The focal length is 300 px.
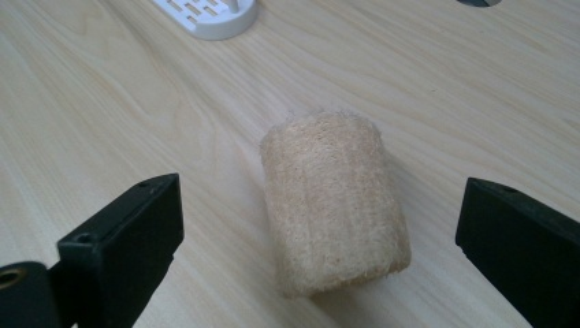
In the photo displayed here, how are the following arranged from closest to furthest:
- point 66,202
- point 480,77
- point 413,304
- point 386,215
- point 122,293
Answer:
point 122,293, point 386,215, point 413,304, point 66,202, point 480,77

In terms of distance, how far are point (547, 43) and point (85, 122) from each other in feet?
1.19

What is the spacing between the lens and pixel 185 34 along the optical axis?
249mm

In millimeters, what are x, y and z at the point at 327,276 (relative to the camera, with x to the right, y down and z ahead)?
(14, 41, 106)

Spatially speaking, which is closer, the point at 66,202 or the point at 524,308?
the point at 524,308

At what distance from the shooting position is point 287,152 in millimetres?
132

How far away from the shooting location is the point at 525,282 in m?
0.07

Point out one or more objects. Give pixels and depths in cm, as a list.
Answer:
- rack (211, 17): 24.3 cm

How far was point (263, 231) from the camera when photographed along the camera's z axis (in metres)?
0.17

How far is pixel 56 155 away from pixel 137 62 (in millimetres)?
91

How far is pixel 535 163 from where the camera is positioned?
192 mm

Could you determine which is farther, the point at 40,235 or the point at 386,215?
the point at 40,235

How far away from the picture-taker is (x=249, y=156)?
7.67 inches

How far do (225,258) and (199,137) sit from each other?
0.08 m

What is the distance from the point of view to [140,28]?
0.25 m

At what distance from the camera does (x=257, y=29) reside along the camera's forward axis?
9.90 inches

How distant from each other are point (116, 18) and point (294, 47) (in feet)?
0.53

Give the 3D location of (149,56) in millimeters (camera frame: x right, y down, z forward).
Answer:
(-113, -86, 238)
